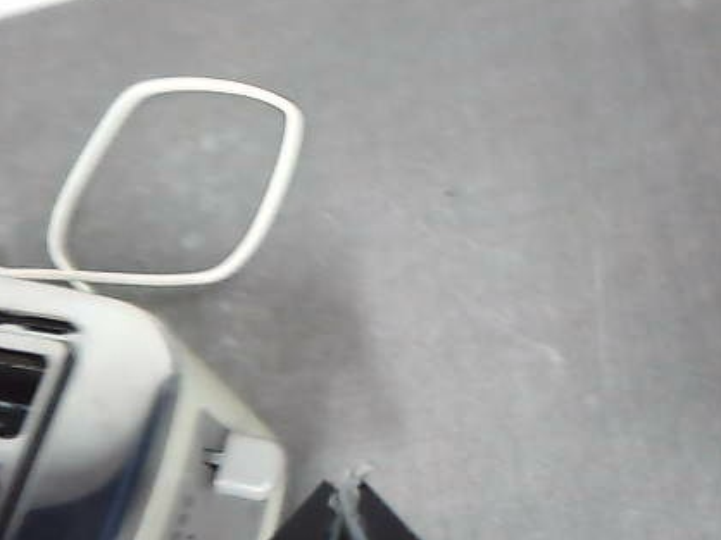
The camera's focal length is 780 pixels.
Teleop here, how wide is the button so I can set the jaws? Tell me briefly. 28 millimeters, roughly.
